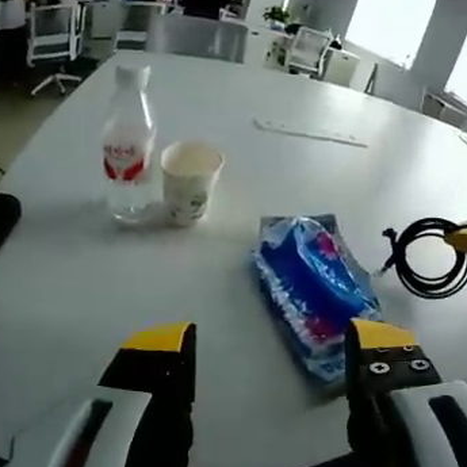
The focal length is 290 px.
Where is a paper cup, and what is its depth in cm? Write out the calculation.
Pixel: (191, 164)
Edges: (192, 142), (192, 224)
Size in pixels = 224 - 142 = 82 px
True size ≈ 9.3 cm
Depth = focal length · true size / size in pixels = 290 · 9.3 / 82 = 32.9 cm
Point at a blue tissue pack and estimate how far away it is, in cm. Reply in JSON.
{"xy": [314, 286], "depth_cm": 26.6}
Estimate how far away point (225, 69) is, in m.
0.92
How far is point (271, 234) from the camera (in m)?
0.31
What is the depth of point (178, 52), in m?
1.01
